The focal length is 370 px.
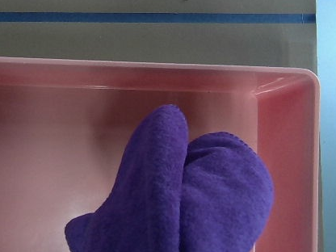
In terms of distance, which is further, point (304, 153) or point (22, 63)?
point (304, 153)

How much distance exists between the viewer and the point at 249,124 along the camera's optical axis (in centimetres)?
40.5

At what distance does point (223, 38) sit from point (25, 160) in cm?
24.4

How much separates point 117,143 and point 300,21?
0.24 metres

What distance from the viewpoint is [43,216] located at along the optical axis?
1.224 feet

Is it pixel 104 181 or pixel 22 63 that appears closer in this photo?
pixel 22 63

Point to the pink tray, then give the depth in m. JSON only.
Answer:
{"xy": [99, 65], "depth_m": 0.282}

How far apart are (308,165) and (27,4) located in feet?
1.02

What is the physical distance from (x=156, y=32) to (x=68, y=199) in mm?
197

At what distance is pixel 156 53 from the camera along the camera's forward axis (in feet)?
1.29

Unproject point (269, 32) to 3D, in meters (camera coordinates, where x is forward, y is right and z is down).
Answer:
(0.411, 0.110, -0.102)

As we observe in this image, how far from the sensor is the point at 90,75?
325 millimetres

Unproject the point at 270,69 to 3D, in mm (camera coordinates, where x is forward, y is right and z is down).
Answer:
(301, 81, -45)

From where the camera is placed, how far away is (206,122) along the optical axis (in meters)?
0.40

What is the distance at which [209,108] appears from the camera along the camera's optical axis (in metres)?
0.40

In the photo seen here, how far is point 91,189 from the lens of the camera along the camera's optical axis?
1.241ft

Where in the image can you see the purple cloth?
[175,217]

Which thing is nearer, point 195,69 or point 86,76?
point 195,69

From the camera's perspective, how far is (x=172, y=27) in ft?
1.30
